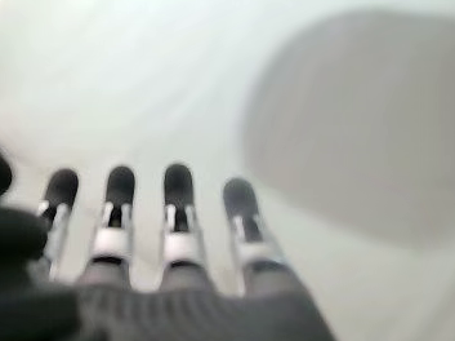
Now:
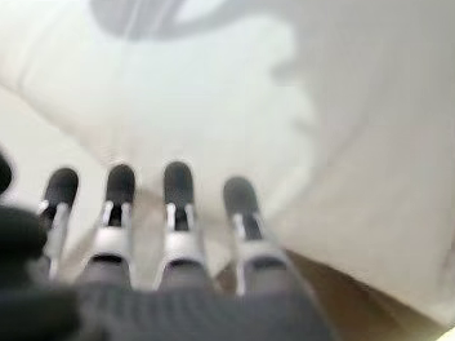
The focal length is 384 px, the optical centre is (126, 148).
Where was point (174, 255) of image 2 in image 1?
on the gripper
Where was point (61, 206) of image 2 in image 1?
on the gripper
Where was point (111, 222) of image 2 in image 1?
on the gripper
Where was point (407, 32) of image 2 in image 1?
out of view
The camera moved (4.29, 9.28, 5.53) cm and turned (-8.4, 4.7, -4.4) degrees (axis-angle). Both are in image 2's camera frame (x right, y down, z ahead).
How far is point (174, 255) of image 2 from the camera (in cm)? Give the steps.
In image 1: it moves with the camera, so can't triangulate
Depth by eye ~ 10.7 cm
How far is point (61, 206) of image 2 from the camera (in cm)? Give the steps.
In image 1: it moves with the camera, so can't triangulate
Depth by eye ~ 12.7 cm
